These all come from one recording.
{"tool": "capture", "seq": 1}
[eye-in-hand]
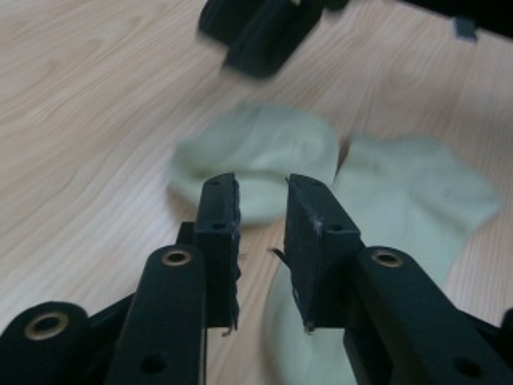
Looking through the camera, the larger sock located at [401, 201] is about 21 cm away.
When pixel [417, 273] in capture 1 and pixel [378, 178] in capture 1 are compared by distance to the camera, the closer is pixel [417, 273] in capture 1.
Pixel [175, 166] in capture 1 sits 20 cm from the camera.
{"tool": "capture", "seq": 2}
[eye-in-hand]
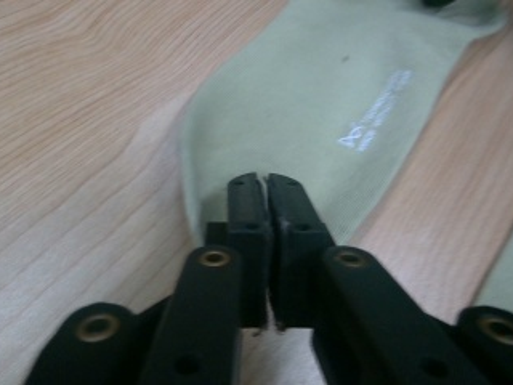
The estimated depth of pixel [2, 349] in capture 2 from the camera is 9 cm.
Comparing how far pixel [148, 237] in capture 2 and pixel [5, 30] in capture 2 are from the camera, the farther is pixel [5, 30] in capture 2.
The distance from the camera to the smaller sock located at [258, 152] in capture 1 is 22 cm.
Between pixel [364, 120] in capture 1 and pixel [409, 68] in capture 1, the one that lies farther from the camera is pixel [409, 68] in capture 1.
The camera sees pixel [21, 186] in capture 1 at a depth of 18 cm.
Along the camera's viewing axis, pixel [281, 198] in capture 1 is 20 cm out.
